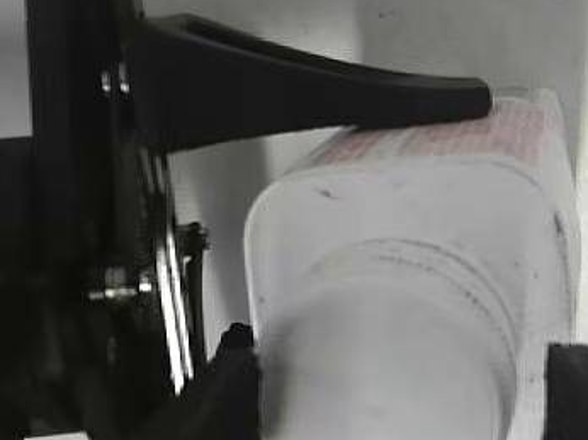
(1) If a waterline drawn on the image rose steadily from its bottom edge, which of the bottle at pixel x=412, y=257 or the white cap at pixel x=390, y=367 would it reach first?
A) the white cap B) the bottle
Solution: A) the white cap
(2) With sorted(objs, key=lambda o: -o.x), would the bottle at pixel x=412, y=257 appear after or before a detection at the image's centre column?
A) after B) before
Solution: B) before
(3) Suppose I mirror this picture across its horizontal axis. Would the white cap at pixel x=390, y=367 then appear on the right or left?
A) left B) right
Solution: B) right
(4) Moving sideways at a steady speed, the white cap at pixel x=390, y=367 would exit the picture slowest by heading which way, left or right?
A) left B) right
Solution: A) left
